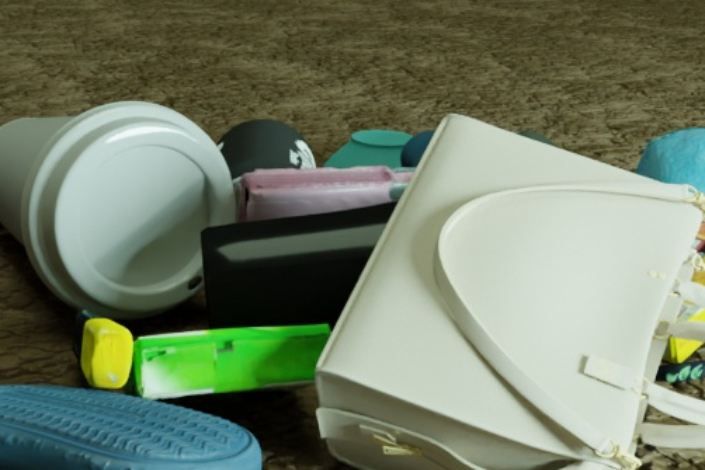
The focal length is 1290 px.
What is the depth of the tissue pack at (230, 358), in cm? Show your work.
Endpoints: (132, 369), (323, 350)
Actual size ≈ 9.6 cm
Apparent size = √((323 - 132)² + (369 - 350)²) = 192 px
Depth = focal length × actual size / apparent size = 1290 × 9.6 / 192 = 64.5 cm
